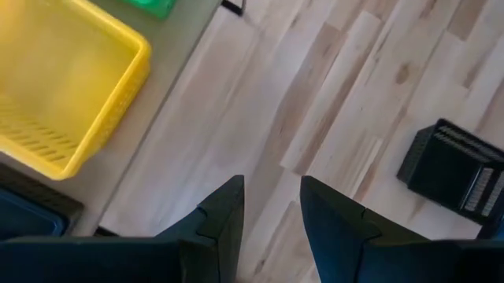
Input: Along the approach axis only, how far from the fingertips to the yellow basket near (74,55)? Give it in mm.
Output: 147 mm
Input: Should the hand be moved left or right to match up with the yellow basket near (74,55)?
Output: Left
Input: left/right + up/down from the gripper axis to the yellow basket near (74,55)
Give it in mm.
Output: 174 mm left; 53 mm up
